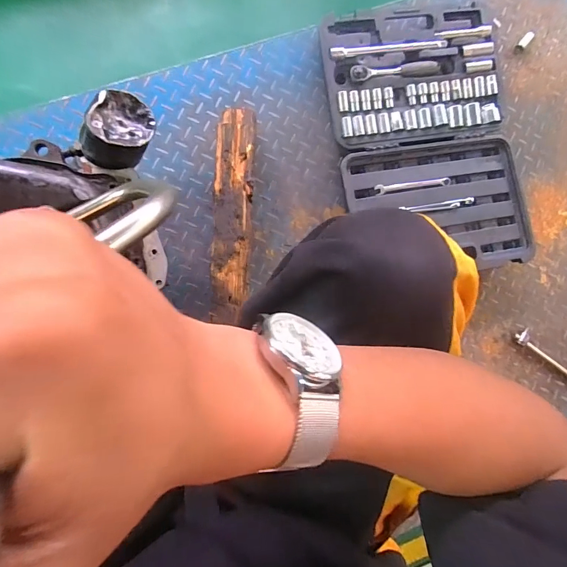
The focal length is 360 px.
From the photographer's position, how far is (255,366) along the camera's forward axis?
14.3 centimetres

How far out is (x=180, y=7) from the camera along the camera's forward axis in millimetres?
1432

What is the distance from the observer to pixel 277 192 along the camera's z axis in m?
0.738

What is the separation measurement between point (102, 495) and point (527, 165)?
0.987m

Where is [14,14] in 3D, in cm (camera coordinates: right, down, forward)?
(-107.8, -108.0, 140.2)

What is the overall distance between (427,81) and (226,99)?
0.419 metres

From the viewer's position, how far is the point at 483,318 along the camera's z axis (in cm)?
80.7

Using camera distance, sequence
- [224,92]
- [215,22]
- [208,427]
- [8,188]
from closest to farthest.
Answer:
[208,427] < [8,188] < [224,92] < [215,22]

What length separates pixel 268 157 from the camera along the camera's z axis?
73.7 centimetres

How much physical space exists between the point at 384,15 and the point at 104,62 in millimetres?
1323

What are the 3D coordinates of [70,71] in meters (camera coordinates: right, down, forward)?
(-0.910, -0.907, 1.503)

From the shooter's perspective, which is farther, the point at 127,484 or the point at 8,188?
the point at 8,188

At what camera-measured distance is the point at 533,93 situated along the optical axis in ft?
2.543

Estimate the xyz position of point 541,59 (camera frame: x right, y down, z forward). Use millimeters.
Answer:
(579, -504, 774)

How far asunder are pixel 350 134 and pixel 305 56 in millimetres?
193

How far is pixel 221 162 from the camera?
638 mm

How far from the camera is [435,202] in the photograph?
744 millimetres

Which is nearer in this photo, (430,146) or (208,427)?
(208,427)

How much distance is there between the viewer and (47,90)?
1.488 m

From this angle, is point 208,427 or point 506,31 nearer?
point 208,427

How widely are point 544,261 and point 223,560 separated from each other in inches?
34.16

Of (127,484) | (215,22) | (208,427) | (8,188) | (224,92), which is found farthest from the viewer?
(215,22)

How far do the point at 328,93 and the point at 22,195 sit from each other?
0.570 meters
